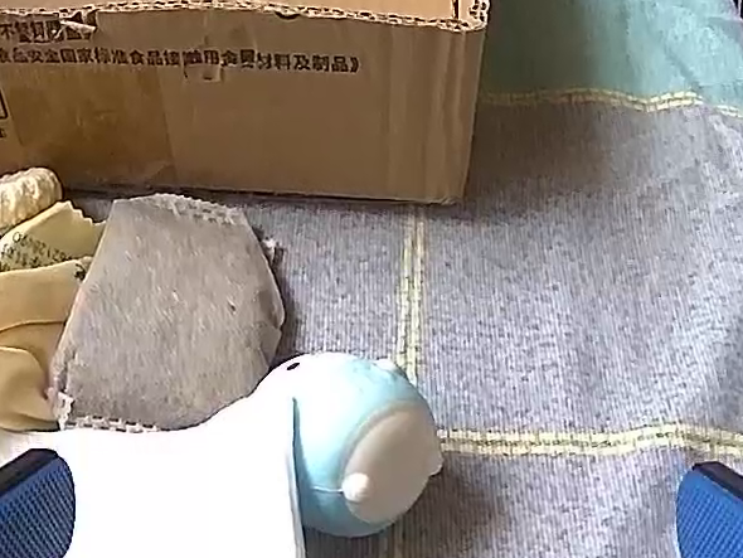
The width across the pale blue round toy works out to 3.6 cm.
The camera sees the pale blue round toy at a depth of 21.9 cm.
